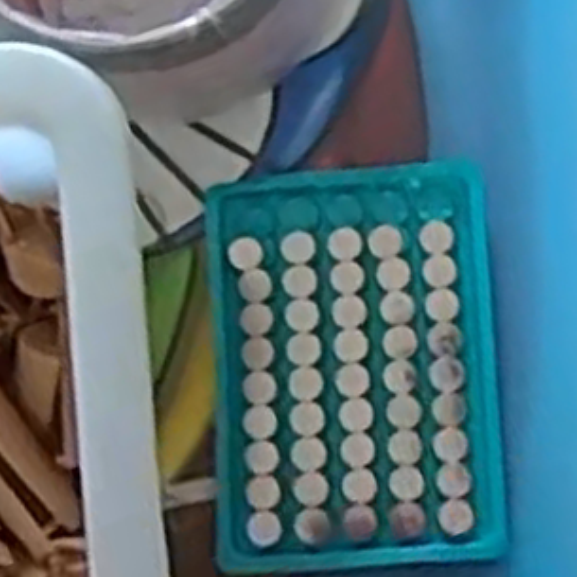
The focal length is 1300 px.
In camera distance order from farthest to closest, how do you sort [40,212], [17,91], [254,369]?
[254,369]
[40,212]
[17,91]

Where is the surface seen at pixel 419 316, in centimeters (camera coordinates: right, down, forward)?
(4.4, 1.0, 43.5)

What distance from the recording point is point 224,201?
1.479 ft

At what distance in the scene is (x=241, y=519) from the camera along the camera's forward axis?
435 mm

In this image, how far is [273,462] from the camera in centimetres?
43.6

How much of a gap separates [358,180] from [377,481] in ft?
0.332

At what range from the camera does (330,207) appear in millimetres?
443

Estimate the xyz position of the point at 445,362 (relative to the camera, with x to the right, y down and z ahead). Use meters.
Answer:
(0.052, 0.025, 0.431)

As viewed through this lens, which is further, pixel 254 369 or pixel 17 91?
pixel 254 369

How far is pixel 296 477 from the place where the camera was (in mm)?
434

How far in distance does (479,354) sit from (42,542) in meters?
0.152

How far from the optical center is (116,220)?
351 mm

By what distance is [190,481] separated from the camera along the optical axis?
0.446 m

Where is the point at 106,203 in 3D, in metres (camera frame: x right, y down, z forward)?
(-0.048, -0.023, 0.350)

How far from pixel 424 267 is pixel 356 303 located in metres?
0.026

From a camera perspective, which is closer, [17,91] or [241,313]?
[17,91]

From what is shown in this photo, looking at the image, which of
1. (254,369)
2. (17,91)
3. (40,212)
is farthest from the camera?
(254,369)

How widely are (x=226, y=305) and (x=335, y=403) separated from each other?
51 millimetres

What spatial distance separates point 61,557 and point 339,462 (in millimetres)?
103

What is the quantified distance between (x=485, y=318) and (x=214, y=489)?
0.353 ft

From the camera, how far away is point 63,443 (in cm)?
37.5

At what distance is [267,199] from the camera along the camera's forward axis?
1.465 ft
